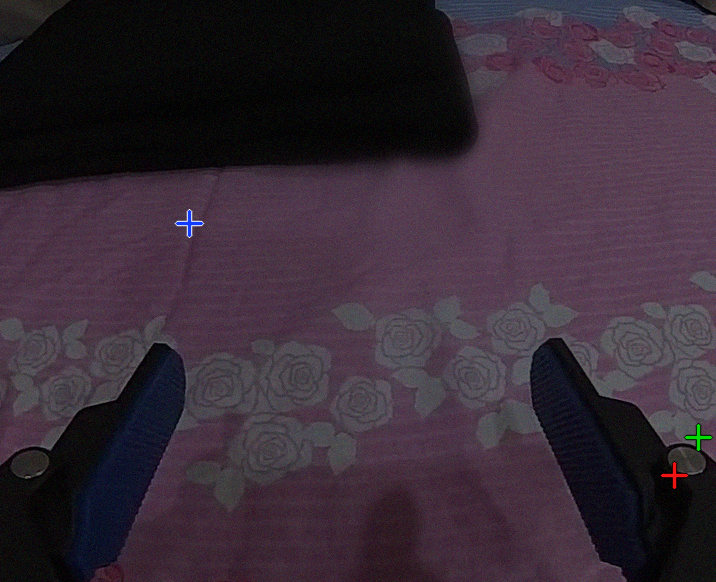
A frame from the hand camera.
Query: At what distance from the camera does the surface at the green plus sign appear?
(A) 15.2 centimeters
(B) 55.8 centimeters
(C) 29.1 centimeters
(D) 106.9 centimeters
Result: (A) 15.2 centimeters
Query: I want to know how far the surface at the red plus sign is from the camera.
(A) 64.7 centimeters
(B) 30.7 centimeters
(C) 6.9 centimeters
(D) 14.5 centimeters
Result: (C) 6.9 centimeters
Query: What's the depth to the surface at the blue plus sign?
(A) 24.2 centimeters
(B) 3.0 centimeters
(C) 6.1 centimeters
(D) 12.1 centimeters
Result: (A) 24.2 centimeters
